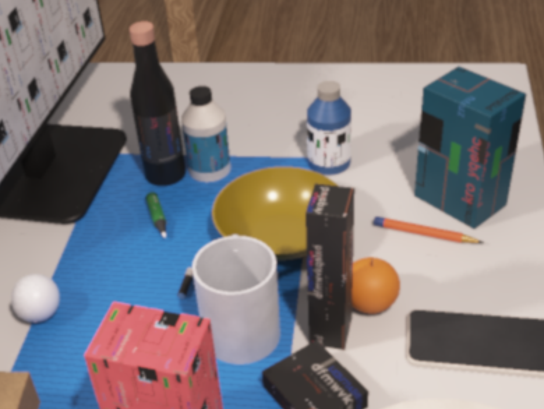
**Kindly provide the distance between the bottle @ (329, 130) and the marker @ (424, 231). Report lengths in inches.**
Roughly 7.2 inches in a straight line.

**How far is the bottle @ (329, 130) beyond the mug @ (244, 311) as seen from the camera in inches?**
Looks like 10.0 inches.

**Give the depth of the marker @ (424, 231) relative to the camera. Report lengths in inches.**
Close to 40.6 inches.

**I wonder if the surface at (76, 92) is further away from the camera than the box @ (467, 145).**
yes

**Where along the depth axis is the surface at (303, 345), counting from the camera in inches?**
Roughly 35.8 inches.

